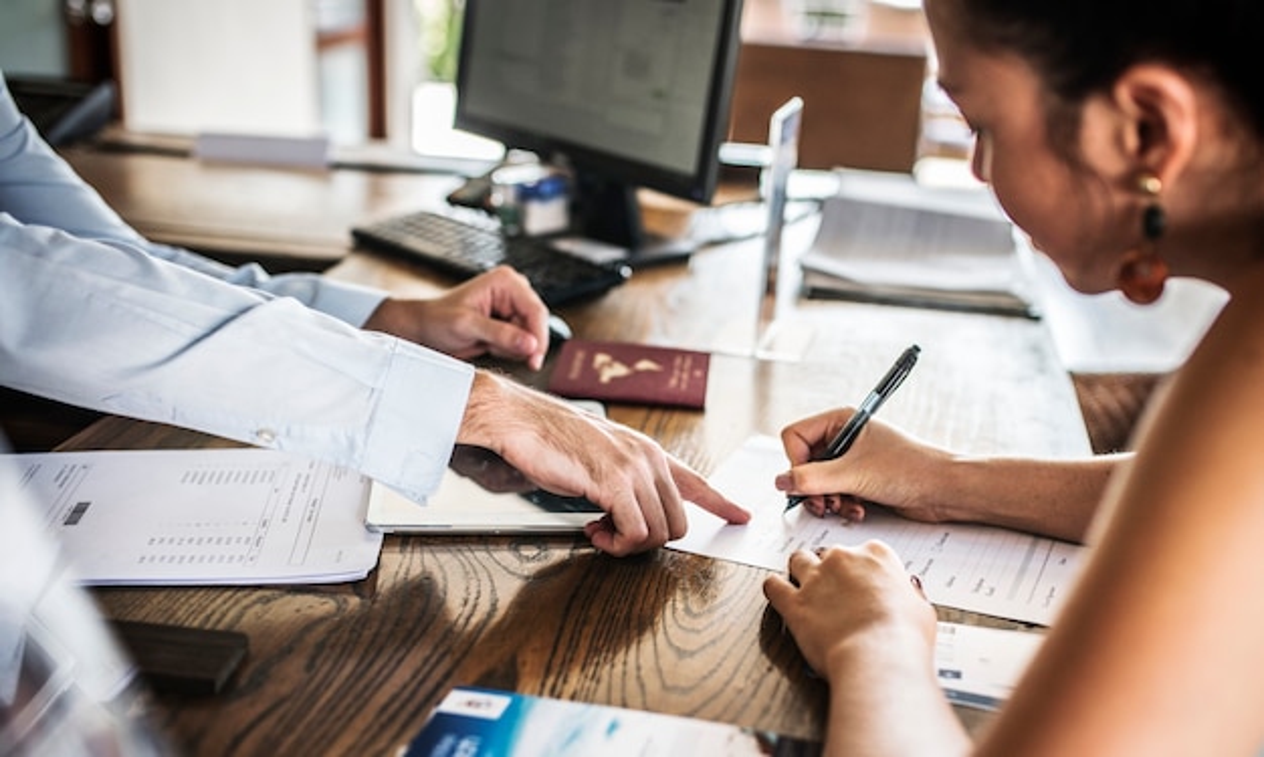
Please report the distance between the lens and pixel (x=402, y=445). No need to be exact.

The depth is 127cm.

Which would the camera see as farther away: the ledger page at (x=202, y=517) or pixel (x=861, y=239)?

pixel (x=861, y=239)

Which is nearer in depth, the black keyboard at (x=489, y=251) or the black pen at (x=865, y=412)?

The black pen is closer.

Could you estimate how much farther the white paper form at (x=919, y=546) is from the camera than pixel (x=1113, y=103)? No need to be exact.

The white paper form at (x=919, y=546) sits 31cm further back.

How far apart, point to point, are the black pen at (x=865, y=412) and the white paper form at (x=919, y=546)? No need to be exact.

It comes to 11cm.

